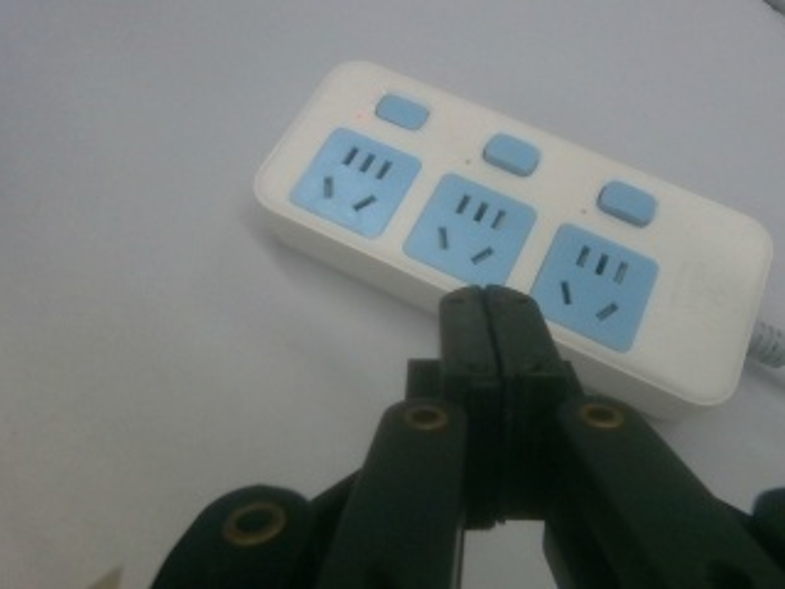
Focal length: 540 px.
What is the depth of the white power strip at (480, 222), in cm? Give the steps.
True size ~ 16.6 cm
Opposite edges: (284, 138), (748, 337)
Apparent size = sqrt((748 - 284)**2 + (337 - 138)**2) = 505 px
Depth = focal length * true size / apparent size = 540 * 16.6 / 505 = 17.8 cm
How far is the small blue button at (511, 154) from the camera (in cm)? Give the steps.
True size ~ 1.8 cm
Opposite edges: (489, 145), (536, 165)
Apparent size = sqrt((536 - 489)**2 + (165 - 145)**2) = 51 px
Depth = focal length * true size / apparent size = 540 * 1.8 / 51 = 19.1 cm
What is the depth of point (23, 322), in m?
0.188
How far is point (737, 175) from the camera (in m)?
0.222
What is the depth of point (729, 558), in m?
0.049
